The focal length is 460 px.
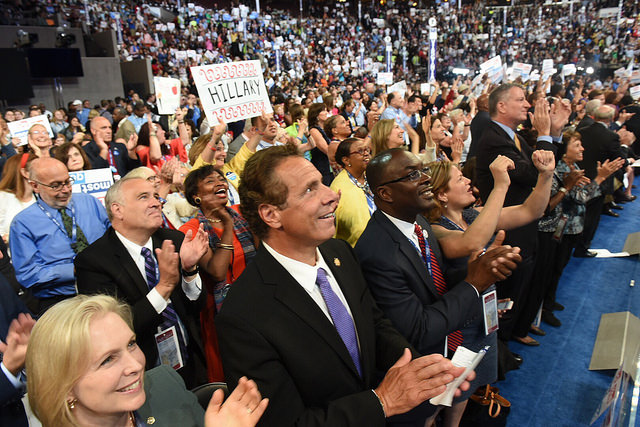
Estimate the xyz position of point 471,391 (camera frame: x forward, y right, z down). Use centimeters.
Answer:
(244, 80, 94)

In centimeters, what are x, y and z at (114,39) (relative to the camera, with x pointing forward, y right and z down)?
(1653, -739, -626)

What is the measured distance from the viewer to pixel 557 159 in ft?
14.5

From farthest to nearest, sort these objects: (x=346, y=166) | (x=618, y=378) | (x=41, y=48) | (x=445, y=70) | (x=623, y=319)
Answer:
(x=445, y=70) > (x=41, y=48) > (x=346, y=166) > (x=623, y=319) > (x=618, y=378)

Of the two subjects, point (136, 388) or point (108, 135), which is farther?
point (108, 135)

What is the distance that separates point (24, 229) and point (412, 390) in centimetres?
261

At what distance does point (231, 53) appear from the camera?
19953 mm

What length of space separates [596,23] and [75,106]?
24.8 m

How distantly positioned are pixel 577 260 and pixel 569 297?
1108 millimetres

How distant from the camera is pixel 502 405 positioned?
2.77m

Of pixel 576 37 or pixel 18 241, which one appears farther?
pixel 576 37

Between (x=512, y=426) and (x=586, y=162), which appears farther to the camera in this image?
(x=586, y=162)

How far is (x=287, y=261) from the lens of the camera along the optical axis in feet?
5.45

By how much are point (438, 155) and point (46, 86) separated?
1424 cm

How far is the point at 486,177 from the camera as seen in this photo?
3.82 metres

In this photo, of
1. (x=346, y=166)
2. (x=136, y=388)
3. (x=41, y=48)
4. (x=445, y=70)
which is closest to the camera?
(x=136, y=388)

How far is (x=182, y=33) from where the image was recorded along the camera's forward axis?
64.6ft

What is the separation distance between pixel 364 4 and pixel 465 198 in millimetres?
35241

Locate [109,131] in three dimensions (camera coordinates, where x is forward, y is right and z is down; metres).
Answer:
(5.68, -2.60, -1.01)

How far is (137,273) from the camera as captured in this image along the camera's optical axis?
2334 mm

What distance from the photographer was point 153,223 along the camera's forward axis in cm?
242

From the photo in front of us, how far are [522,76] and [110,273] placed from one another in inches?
437

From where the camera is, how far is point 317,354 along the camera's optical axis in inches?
59.4
